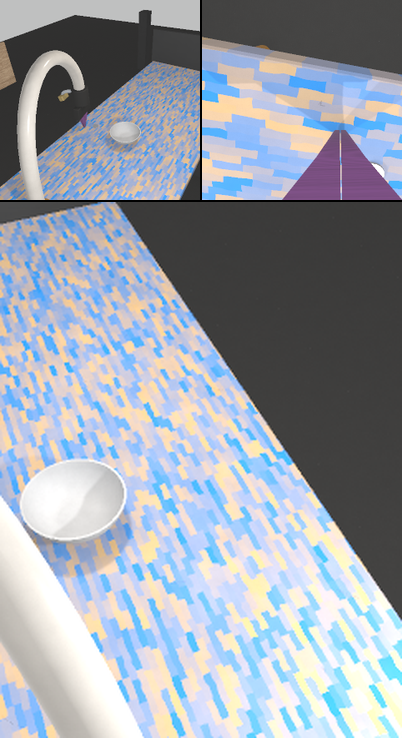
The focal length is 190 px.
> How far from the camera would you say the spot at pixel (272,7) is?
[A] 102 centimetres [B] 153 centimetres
A
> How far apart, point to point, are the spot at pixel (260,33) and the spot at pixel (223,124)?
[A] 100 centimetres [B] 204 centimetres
A
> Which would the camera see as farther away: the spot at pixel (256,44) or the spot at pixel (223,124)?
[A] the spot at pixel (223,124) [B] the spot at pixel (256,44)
B
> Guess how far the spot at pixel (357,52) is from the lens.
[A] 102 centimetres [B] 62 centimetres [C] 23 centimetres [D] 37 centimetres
A
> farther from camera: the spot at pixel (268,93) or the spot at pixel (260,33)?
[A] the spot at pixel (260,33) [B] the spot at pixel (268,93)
A
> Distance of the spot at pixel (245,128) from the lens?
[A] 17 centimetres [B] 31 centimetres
A
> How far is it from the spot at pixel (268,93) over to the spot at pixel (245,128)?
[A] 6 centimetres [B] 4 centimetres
B
